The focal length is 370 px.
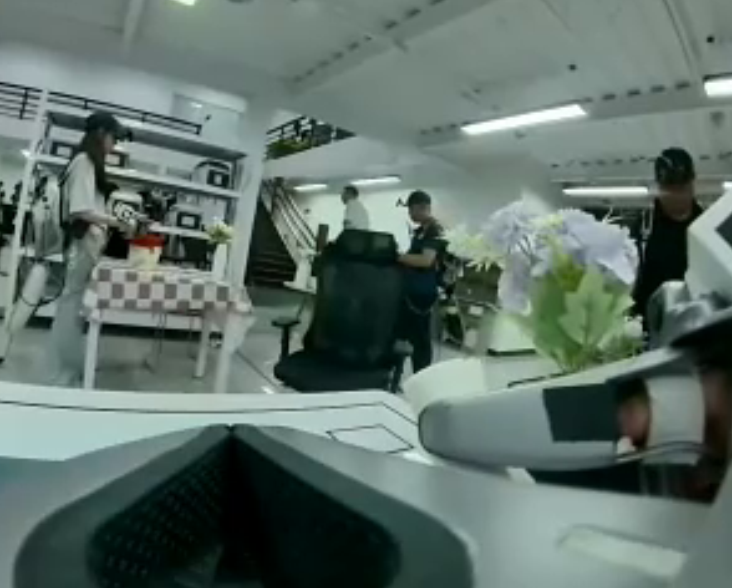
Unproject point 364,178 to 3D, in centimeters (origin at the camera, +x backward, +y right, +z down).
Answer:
(-510.3, 2.8, -157.6)

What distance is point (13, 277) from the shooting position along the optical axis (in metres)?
2.070

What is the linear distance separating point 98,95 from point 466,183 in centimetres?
529.0

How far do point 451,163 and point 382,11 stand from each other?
10.072 feet

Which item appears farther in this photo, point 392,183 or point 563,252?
point 392,183

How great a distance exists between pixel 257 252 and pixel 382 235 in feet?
9.807

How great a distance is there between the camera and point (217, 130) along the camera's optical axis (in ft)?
14.040

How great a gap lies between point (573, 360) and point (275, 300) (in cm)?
464.2

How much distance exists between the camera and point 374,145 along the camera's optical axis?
4.962 meters

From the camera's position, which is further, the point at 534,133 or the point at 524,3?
the point at 534,133

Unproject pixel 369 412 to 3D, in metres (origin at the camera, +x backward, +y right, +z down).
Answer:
(-0.581, 0.010, 0.179)

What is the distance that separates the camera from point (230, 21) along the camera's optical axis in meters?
2.627

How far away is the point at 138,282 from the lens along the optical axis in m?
1.626

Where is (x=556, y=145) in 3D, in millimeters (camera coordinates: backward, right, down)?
(-4913, 2644, -1876)

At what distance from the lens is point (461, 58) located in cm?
315.0

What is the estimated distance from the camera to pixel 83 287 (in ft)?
4.934

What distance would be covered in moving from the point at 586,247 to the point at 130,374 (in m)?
2.601

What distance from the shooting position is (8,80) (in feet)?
9.056

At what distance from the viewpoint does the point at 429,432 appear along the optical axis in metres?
0.169

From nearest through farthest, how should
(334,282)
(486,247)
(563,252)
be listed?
(563,252) → (486,247) → (334,282)

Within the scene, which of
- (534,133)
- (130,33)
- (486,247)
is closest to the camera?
(486,247)

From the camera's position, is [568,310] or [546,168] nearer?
[568,310]

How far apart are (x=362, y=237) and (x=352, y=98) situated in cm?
287.9
